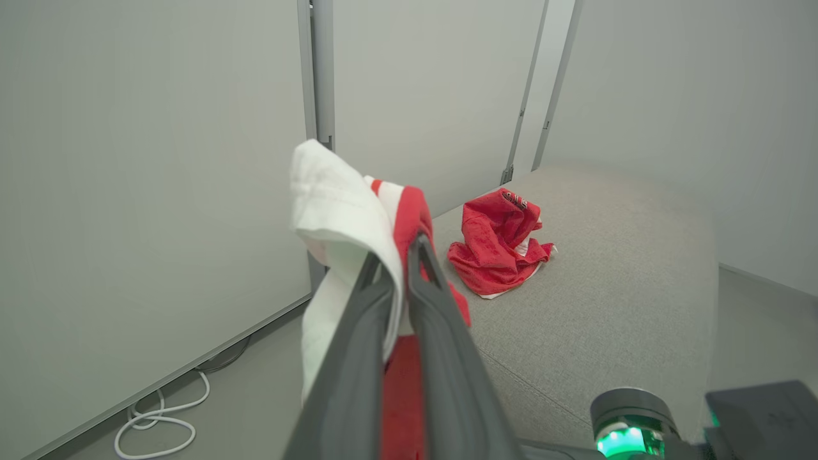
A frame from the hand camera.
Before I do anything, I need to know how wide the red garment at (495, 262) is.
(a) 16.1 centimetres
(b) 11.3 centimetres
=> (a) 16.1 centimetres
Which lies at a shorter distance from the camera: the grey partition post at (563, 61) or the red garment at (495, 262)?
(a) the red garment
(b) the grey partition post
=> (a) the red garment
